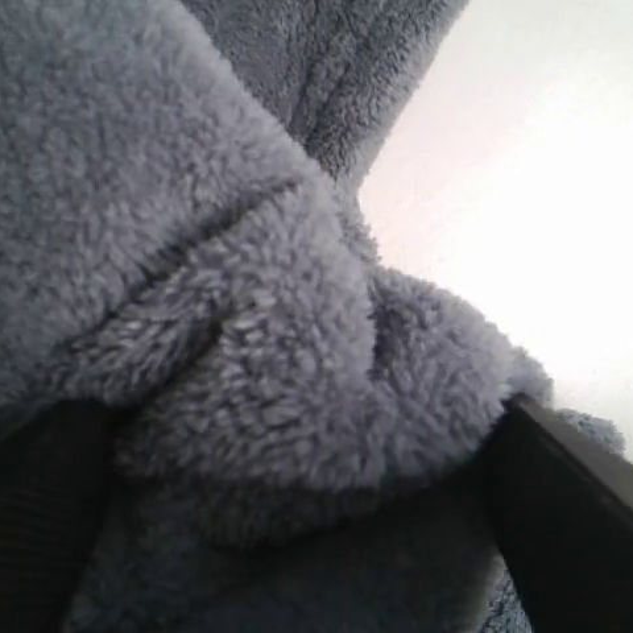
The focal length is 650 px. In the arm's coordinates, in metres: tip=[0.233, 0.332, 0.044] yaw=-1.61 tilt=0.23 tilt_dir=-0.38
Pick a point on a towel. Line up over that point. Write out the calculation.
Towel: pixel (268, 358)
Spot straight below the gripper: (300, 473)
Gap right in the image ≈ -0.008 m
Gap up in the image ≈ 0.027 m
Image right, in the arm's axes = (cos(yaw), sin(yaw)) = (cos(-1.61), sin(-1.61)) = (-0.039, -0.999)
Image up, in the arm's axes = (-sin(yaw), cos(yaw)) = (0.999, -0.039)
Move = gap right × image right + gap up × image up = -0.008 × (-0.039, -0.999) + 0.027 × (0.999, -0.039) = (0.027, 0.007) m
New position = tip + move = (0.233, 0.332) + (0.027, 0.007) = (0.260, 0.339) m
Distance to move = √(0.027² + 0.007²) = 0.028 m
Lined up before moving (within 0.02 m)? 0.028 ≥ 0.02, so no
